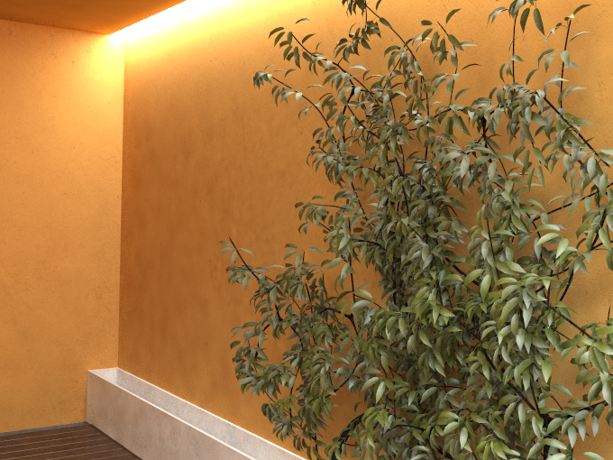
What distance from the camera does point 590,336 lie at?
2305mm

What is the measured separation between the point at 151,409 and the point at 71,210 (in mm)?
1751

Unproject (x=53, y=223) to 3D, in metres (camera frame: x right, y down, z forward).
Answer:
(-1.90, -0.05, 5.93)

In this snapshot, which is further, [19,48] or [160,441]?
[19,48]

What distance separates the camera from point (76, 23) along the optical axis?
576 centimetres

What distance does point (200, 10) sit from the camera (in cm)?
515

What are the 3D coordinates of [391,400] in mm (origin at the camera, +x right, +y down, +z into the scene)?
(360, 720, 3418)

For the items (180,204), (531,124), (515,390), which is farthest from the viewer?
(180,204)

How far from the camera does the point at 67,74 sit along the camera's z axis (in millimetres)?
5946

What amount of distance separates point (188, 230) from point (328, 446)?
2408mm

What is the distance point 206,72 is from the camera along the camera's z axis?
5.08 meters

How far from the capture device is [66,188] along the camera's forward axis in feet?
19.6

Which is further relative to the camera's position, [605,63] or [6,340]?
[6,340]

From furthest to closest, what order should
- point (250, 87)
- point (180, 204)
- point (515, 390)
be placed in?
point (180, 204) > point (250, 87) > point (515, 390)

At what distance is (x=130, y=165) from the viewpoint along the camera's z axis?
20.0 feet

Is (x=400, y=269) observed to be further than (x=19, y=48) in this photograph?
No

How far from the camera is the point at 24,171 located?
5794mm

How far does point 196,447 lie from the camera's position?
464cm

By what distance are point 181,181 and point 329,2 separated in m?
1.85

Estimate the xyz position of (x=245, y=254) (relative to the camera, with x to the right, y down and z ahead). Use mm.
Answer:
(-357, 145, 4675)

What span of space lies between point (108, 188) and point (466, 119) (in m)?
3.65

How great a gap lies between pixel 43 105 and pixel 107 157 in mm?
623

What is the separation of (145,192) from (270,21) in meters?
1.93
